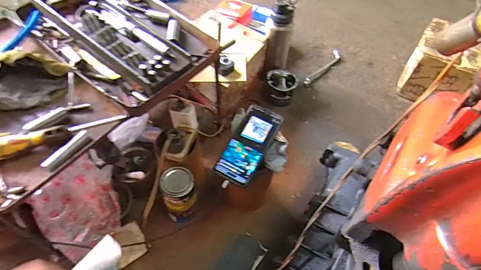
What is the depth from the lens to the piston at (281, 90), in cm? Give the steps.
Edge pixels: (280, 69), (280, 106)
True span across the line of sight ≈ 11.8 cm
Span in the image = 106 - 69 = 37 px
Focal length ≈ 310 px
Distance = focal length * true span / span in the image = 310 * 11.8 / 37 = 98.9 cm
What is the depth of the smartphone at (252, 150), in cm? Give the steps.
Edge pixels: (267, 108), (229, 181)
True span across the line of sight ≈ 16.6 cm
Span in the image = sqrt((267 - 229)^2 + (181 - 108)^2) = 82 px
Distance = focal length * true span / span in the image = 310 * 16.6 / 82 = 62.8 cm
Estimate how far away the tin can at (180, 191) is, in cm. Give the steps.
Edge pixels: (174, 166), (182, 222)
True span across the line of sight ≈ 12.8 cm
Span in the image = sqrt((182 - 174)^2 + (222 - 166)^2) = 57 px
Distance = focal length * true span / span in the image = 310 * 12.8 / 57 = 69.6 cm
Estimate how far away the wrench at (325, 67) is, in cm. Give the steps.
Edge pixels: (339, 51), (305, 86)
True span across the line of sight ≈ 16.9 cm
Span in the image = sqrt((339 - 305)^2 + (86 - 51)^2) = 49 px
Distance = focal length * true span / span in the image = 310 * 16.9 / 49 = 106.9 cm
